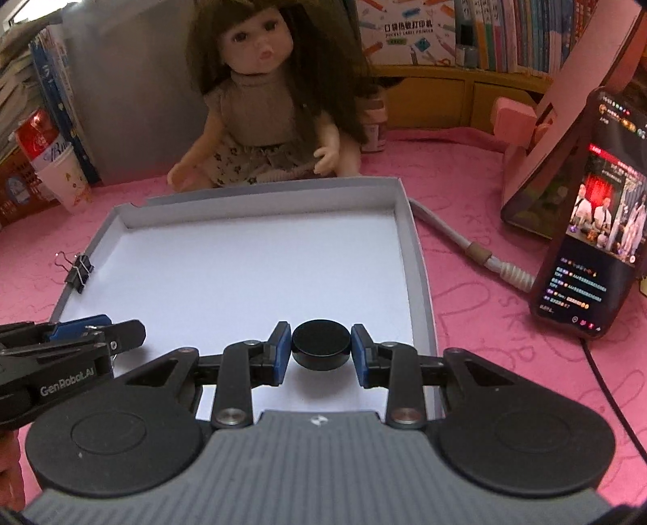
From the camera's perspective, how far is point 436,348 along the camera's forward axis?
0.143m

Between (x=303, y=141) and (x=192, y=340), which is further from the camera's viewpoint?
(x=303, y=141)

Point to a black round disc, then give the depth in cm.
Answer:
(322, 343), 14.0 cm

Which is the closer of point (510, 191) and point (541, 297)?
point (541, 297)

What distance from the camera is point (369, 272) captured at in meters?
0.224

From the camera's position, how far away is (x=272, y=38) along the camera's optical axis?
0.211 metres

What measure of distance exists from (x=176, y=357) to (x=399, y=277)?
0.563 feet

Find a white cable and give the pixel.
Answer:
(473, 250)

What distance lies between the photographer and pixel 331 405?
0.165 meters

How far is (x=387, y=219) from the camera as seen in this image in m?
0.255

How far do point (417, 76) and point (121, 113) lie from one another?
1.337ft

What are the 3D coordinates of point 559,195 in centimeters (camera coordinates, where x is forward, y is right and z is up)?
(18.6, 19.6, 5.1)

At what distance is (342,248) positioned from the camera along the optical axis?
24.2cm

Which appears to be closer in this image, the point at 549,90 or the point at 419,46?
the point at 549,90

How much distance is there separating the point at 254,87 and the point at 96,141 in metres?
0.305

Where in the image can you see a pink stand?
[570,101]

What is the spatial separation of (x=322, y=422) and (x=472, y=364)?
5.0 centimetres

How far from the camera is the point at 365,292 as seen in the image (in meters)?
0.213

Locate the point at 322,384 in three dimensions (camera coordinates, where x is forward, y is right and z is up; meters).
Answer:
(0.175, 0.001, -0.078)

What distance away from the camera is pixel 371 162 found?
0.323 m
